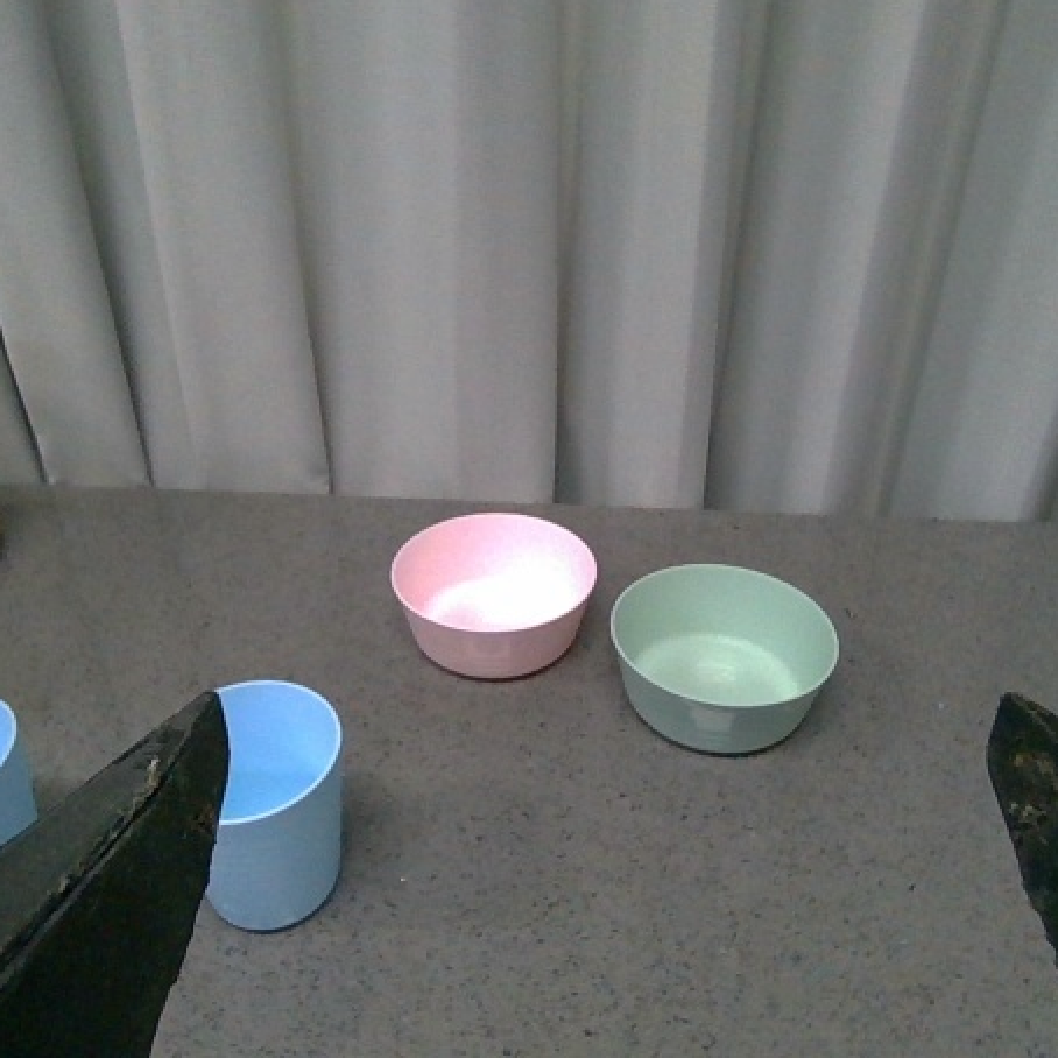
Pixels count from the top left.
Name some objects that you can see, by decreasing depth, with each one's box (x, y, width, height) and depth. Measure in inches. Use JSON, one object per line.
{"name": "pink bowl", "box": [392, 513, 205, 165], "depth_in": 23.2}
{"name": "green bowl", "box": [611, 564, 228, 191], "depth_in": 21.0}
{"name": "light blue cup", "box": [207, 680, 136, 252], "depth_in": 14.1}

